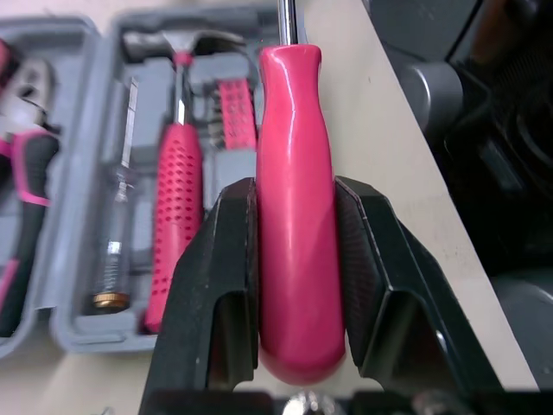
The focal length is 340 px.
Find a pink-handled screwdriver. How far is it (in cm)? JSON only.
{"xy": [302, 326], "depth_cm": 6.9}
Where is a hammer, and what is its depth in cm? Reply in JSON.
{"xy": [179, 207], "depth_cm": 15.5}
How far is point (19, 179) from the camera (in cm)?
16.6
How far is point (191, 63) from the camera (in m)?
0.195
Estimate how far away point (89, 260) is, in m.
0.150
